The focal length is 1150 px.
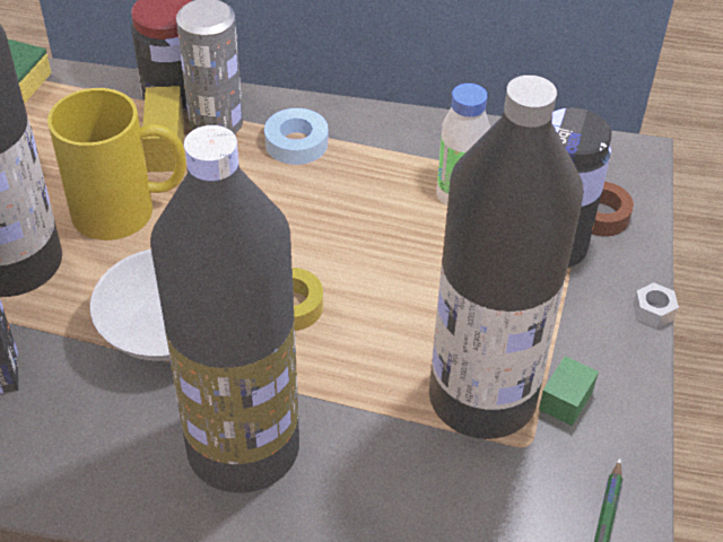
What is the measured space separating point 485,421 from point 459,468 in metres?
0.041

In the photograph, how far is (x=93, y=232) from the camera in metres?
1.028

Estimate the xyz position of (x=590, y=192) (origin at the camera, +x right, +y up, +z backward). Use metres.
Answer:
(0.189, 0.065, -0.946)

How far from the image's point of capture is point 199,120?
110.6cm

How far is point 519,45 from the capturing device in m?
1.462

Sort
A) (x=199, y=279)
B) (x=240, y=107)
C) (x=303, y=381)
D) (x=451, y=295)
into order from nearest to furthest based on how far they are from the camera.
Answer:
1. (x=199, y=279)
2. (x=451, y=295)
3. (x=303, y=381)
4. (x=240, y=107)

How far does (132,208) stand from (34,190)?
0.107m

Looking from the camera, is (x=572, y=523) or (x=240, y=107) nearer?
(x=572, y=523)

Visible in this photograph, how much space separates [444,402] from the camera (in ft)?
2.918

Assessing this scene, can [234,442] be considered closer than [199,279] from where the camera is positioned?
No

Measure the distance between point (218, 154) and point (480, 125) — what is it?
0.400 meters

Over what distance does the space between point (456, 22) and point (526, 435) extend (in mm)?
709

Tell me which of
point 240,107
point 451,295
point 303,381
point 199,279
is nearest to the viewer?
point 199,279

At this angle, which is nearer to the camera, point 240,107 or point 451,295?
point 451,295

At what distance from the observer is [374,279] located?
1008 mm

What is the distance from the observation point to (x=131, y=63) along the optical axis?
5.252 ft

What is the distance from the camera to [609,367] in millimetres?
947

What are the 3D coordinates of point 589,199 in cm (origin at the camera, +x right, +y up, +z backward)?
(18.9, 6.0, -95.2)

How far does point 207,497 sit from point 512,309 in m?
0.273

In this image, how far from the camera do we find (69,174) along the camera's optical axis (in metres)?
0.982

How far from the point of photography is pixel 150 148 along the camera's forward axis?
107.2 cm

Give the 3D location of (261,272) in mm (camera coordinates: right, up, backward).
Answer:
(-61, -1, -696)

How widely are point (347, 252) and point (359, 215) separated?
0.160 feet
